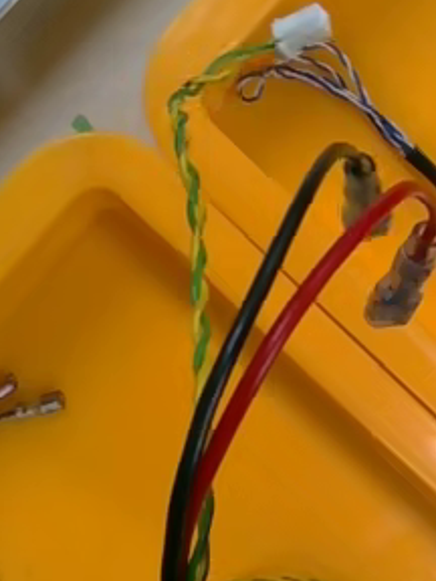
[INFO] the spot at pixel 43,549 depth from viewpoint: 0.28 metres
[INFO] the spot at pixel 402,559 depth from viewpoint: 0.29 metres
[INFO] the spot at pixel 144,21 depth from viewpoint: 0.27 metres
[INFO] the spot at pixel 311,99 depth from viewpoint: 0.27 metres
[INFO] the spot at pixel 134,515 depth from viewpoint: 0.28 metres
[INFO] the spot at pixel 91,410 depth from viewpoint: 0.28 metres
